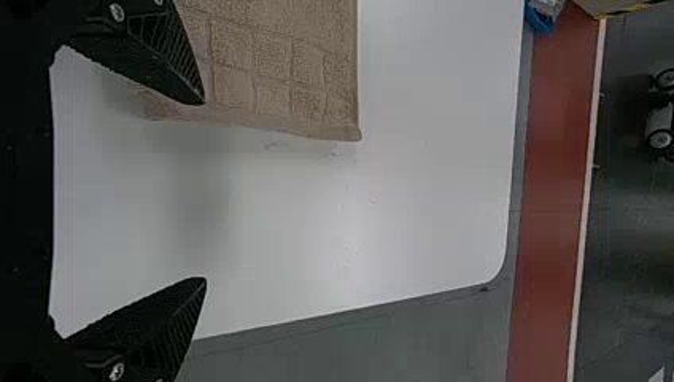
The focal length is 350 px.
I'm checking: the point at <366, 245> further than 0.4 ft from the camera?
Yes.
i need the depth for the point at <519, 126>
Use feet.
6.4
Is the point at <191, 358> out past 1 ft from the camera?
Yes.
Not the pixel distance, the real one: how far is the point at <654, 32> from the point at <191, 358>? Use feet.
14.0
